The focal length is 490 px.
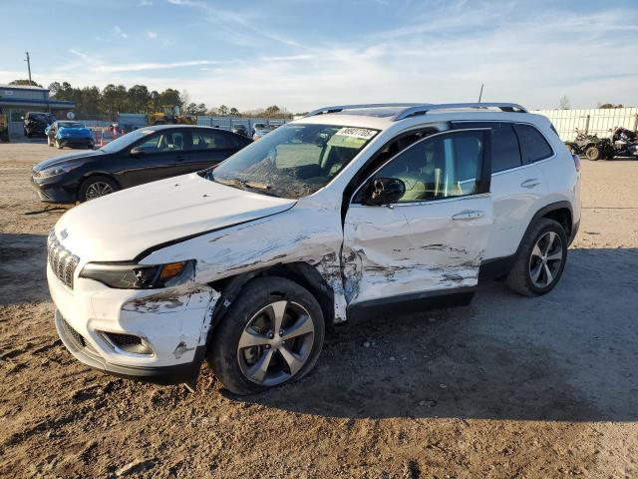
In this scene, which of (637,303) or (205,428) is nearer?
(205,428)

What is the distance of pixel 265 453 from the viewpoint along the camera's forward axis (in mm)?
2682

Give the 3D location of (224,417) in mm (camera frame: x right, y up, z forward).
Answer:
(-567, -1070, 2961)

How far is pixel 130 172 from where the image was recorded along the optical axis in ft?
27.7

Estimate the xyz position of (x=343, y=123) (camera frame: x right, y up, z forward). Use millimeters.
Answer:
(202, 960, 4070)

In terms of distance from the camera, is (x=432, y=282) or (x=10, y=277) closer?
(x=432, y=282)

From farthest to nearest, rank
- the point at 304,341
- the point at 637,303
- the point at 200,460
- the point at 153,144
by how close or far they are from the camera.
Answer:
the point at 153,144 → the point at 637,303 → the point at 304,341 → the point at 200,460

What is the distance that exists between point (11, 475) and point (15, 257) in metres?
4.05

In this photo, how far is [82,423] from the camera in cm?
287

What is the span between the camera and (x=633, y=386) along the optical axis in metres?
3.43

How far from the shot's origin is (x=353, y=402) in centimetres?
317

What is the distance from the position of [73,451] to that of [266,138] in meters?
3.00

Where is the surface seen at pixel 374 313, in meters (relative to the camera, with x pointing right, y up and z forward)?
(0.40, -0.54, 3.58)

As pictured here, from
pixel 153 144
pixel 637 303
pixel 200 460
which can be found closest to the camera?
pixel 200 460

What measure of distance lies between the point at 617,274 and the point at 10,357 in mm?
6121

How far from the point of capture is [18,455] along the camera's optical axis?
2.58 meters

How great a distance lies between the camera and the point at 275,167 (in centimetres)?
399

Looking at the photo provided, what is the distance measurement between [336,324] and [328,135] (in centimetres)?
155

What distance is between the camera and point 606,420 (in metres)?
3.06

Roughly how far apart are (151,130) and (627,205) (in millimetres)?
9995

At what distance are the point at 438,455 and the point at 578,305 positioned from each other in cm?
289

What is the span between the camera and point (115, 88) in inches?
2876
